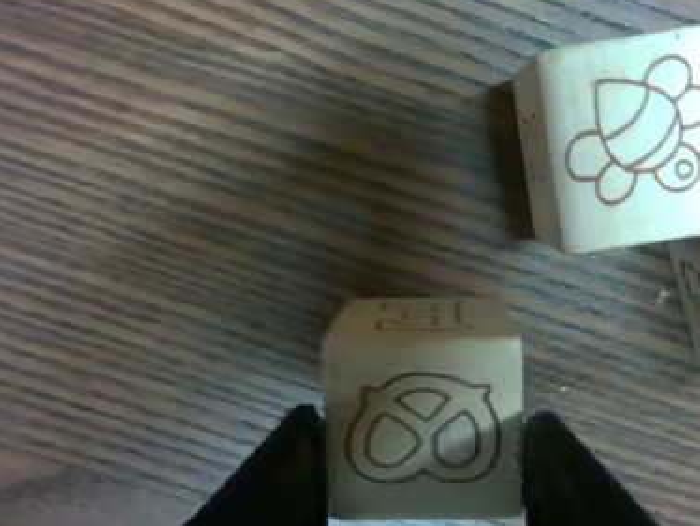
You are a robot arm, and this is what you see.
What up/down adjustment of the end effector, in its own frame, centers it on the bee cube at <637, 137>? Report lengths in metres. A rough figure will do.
up 0.05 meters
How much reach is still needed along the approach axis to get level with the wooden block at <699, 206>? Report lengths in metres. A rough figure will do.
0.01 meters
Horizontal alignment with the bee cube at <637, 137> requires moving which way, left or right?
right
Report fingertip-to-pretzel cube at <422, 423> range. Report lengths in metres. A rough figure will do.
0.01 meters
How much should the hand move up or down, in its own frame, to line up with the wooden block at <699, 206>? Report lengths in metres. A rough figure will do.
up 0.04 meters
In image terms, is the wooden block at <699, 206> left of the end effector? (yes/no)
no
